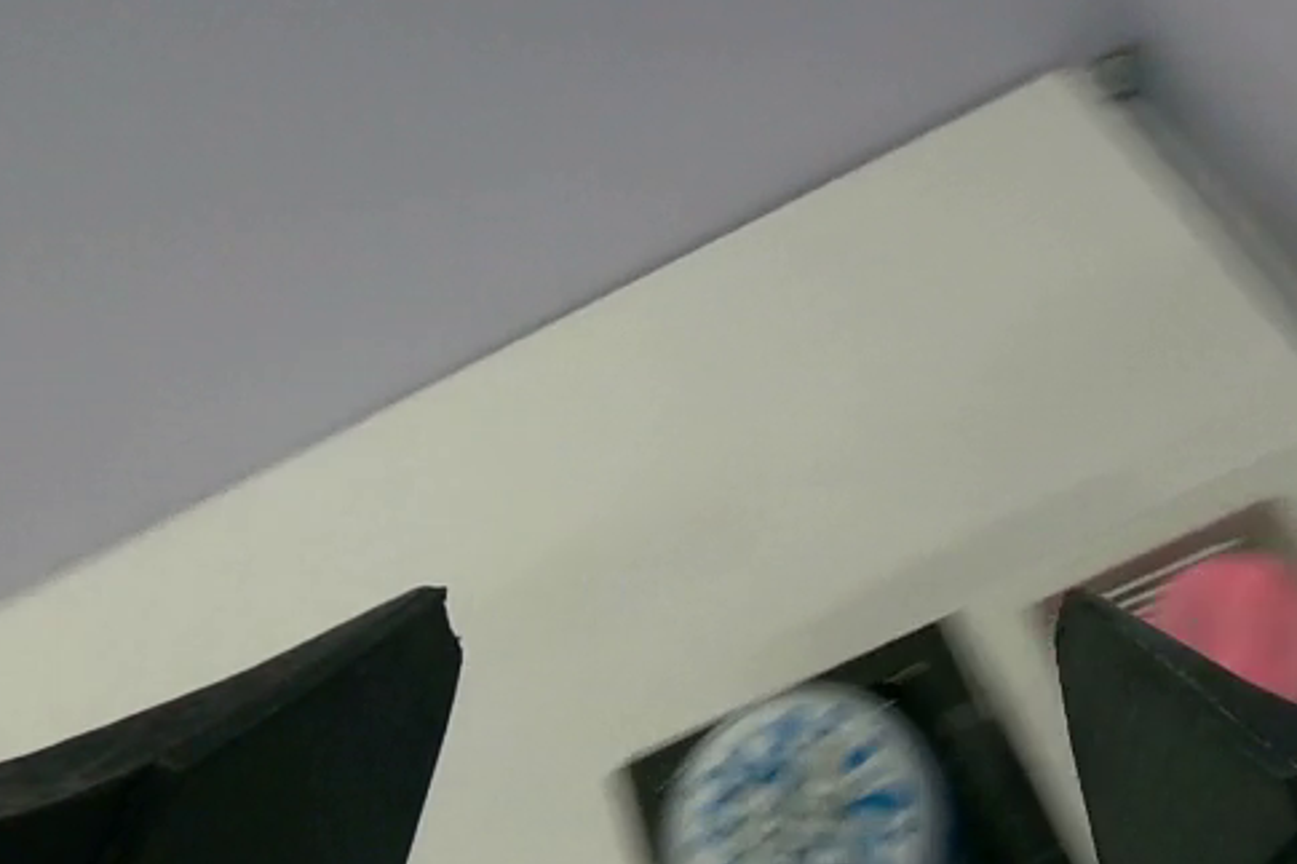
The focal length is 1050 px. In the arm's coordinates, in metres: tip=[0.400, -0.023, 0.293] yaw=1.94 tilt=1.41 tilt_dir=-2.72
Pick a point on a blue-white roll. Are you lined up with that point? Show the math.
Blue-white roll: pixel (806, 833)
Going straight down, the gripper lands at: (917, 796)
Gap right in the image ~ -0.026 m
Gap up in the image ~ -0.007 m
Image right, in the arm's axes = (cos(yaw), sin(yaw)) = (cos(1.94), sin(1.94)) = (-0.361, 0.933)
Image up, in the arm's axes = (-sin(yaw), cos(yaw)) = (-0.933, -0.361)
Move = gap right * image right + gap up * image up = -0.026 * (-0.361, 0.933) + (-0.007) * (-0.933, -0.361) = (0.016, -0.022) m
Target = tip + move = (0.400, -0.023) + (0.016, -0.022) = (0.416, -0.045) m
Length of the move = sqrt(0.016**2 + (-0.022)**2) = 0.027 m
Lined up (within 0.02 m)? 0.027 >= 0.02, so no
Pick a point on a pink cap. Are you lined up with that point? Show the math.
Pink cap: pixel (1231, 619)
Going straight down, the gripper lands at: (917, 796)
Gap right in the image ~ 0.074 m
Gap up in the image ~ 0.037 m
Image right, in the arm's axes = (cos(yaw), sin(yaw)) = (cos(1.94), sin(1.94)) = (-0.361, 0.933)
Image up, in the arm's axes = (-sin(yaw), cos(yaw)) = (-0.933, -0.361)
Move = gap right * image right + gap up * image up = 0.074 * (-0.361, 0.933) + 0.037 * (-0.933, -0.361) = (-0.061, 0.056) m
Target = tip + move = (0.400, -0.023) + (-0.061, 0.056) = (0.339, 0.033) m
Length of the move = sqrt((-0.061)**2 + 0.056**2) = 0.083 m
Lined up (within 0.02 m)? 0.083 >= 0.02, so no
